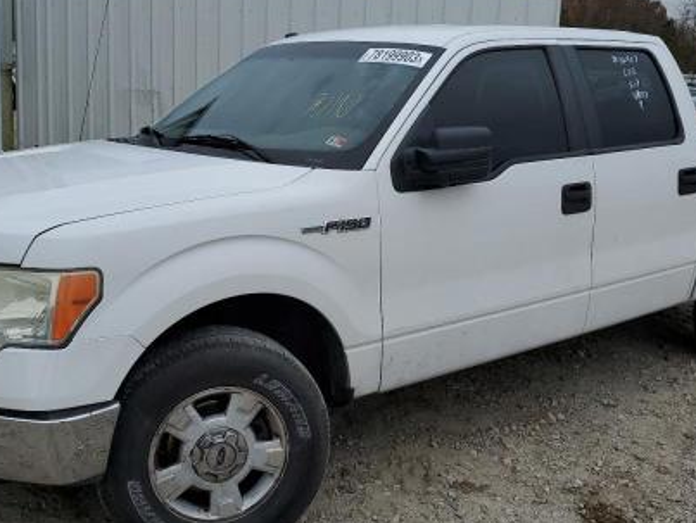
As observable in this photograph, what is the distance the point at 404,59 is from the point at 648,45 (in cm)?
172

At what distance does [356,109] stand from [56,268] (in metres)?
1.47

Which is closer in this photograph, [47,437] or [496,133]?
[47,437]

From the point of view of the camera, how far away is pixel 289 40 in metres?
4.57

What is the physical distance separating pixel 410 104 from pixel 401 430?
5.26 feet

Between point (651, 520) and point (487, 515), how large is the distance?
25.5 inches

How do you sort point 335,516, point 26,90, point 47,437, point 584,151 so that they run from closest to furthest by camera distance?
point 47,437, point 335,516, point 584,151, point 26,90

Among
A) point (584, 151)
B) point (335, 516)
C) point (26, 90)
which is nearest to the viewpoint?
point (335, 516)

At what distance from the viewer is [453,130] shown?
334 cm

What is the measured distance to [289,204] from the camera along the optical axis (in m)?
3.12

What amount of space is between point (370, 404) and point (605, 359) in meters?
1.68

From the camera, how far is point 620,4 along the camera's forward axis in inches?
2067

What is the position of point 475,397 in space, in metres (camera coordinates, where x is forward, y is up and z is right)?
(4.72, -0.70, 0.66)

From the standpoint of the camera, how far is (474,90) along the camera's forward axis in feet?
12.6

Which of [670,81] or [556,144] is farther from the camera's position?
[670,81]

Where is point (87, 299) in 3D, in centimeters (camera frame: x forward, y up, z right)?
(270, -11, -78)

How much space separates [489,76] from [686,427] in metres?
2.04

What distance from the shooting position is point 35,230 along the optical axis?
2694 millimetres

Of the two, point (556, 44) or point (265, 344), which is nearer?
point (265, 344)

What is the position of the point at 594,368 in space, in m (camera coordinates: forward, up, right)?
(5.31, -0.62, 1.43)

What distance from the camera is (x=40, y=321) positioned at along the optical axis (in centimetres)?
268

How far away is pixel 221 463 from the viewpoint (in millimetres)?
3051

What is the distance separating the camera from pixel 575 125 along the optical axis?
4159 mm
